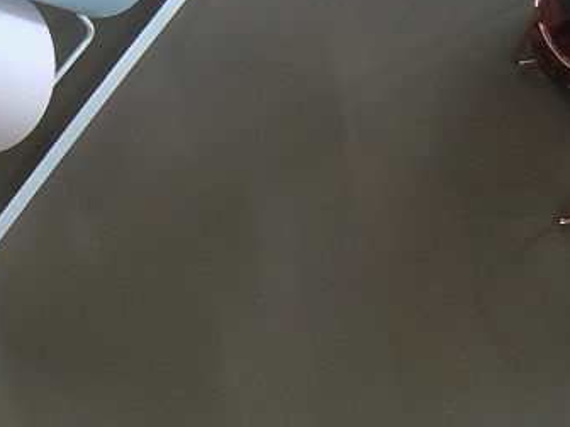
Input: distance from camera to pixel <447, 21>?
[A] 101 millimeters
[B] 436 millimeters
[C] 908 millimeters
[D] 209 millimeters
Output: B
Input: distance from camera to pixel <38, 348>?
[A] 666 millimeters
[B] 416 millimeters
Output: B
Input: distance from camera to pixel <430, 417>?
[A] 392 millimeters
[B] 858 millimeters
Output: A
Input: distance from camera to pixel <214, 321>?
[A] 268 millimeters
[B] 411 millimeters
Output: B
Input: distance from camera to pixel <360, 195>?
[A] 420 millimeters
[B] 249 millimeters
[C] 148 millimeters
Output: A
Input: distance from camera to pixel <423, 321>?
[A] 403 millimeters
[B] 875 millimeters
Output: A
